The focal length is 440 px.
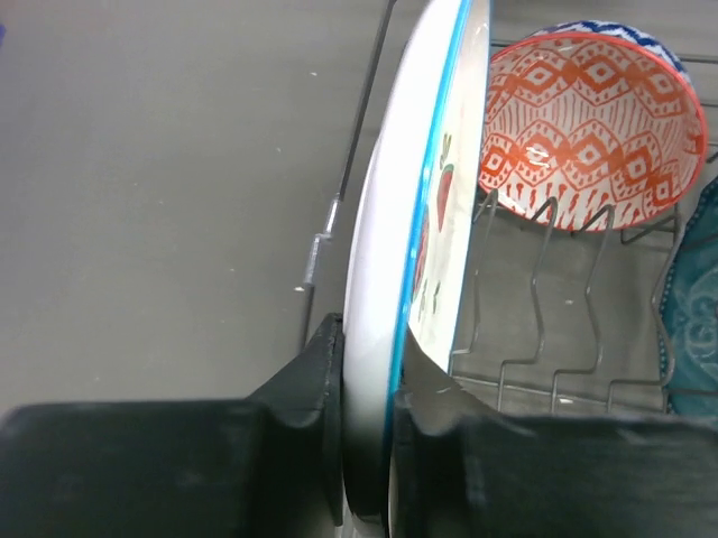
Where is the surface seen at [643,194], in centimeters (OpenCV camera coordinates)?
(14.9, -4.0, 23.1)

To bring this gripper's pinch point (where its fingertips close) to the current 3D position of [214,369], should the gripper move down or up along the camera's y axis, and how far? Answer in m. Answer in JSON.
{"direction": "down", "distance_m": 0.048}

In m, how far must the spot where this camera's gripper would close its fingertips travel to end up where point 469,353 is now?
0.15

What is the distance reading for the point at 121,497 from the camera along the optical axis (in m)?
0.03

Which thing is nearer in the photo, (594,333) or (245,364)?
(594,333)

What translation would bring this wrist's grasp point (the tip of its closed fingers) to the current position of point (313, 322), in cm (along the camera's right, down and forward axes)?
(-3.5, 1.6, 14.6)

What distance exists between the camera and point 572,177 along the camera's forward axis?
10.27 inches

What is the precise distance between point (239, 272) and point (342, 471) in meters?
0.23

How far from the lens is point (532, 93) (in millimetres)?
237

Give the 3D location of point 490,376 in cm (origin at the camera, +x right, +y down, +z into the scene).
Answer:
(7.9, 6.7, 27.5)

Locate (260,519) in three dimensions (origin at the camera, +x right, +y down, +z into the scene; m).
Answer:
(-0.011, 0.027, 0.048)

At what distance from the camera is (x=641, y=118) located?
226mm

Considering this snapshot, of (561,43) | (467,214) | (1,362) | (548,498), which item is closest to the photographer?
(548,498)

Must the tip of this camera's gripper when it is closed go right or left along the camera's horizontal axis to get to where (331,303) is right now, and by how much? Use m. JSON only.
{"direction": "left", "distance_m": 0.023}

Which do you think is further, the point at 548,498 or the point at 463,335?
the point at 463,335

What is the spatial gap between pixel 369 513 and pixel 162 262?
10.92 inches

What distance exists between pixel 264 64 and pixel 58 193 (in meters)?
0.19

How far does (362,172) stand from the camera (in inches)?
12.36

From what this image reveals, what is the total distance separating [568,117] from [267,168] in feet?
0.66

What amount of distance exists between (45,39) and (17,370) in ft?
0.91

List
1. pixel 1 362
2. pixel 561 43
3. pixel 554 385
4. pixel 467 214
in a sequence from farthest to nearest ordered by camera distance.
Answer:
pixel 1 362 > pixel 554 385 > pixel 467 214 > pixel 561 43

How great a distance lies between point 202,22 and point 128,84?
0.259 ft

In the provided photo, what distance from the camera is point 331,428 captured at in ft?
0.26

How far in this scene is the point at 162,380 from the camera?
0.30m

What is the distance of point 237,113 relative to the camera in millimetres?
335

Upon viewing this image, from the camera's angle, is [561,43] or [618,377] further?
[618,377]

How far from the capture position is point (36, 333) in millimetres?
317
